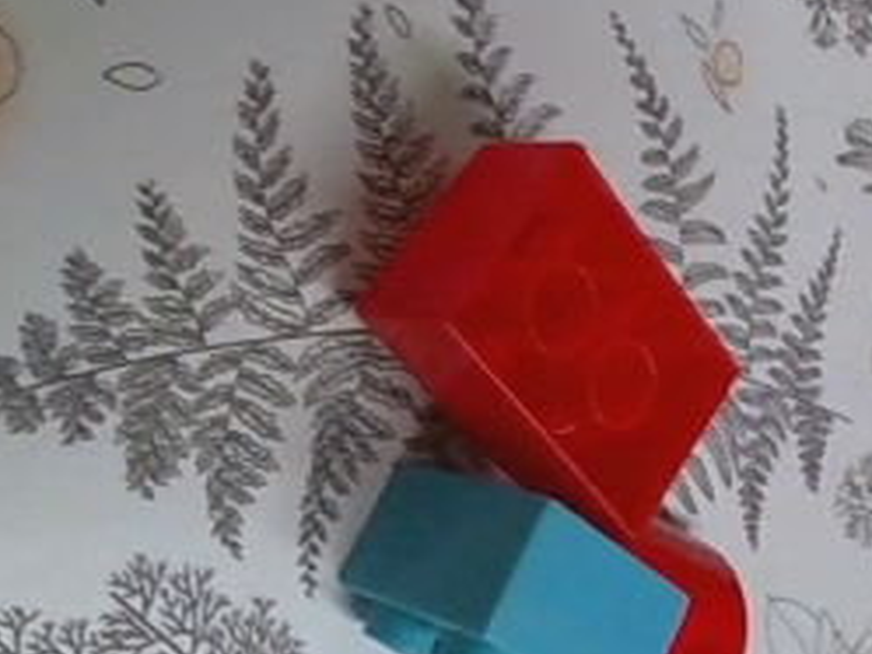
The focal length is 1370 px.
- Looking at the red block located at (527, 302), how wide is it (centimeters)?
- approximately 3 centimeters
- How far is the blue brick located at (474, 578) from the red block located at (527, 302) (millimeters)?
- approximately 35 millimeters
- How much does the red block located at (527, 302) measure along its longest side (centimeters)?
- approximately 5 centimeters
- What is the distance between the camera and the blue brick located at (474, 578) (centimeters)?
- approximately 17 centimeters
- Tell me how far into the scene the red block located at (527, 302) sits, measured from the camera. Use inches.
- approximately 7 inches
